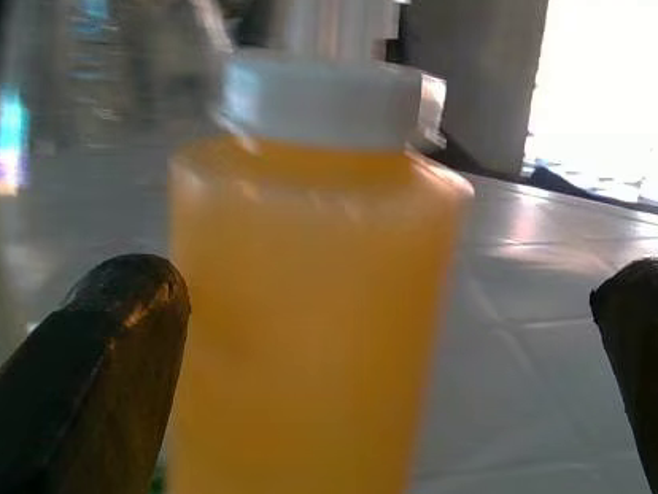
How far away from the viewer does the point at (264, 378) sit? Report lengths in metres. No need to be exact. 0.12 meters
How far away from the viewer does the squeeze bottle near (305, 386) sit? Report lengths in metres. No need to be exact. 0.12 meters
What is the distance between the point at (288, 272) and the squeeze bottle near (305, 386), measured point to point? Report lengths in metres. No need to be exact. 0.02 meters
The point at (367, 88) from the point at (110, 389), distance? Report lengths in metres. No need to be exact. 0.06 meters
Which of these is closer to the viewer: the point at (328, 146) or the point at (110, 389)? the point at (110, 389)
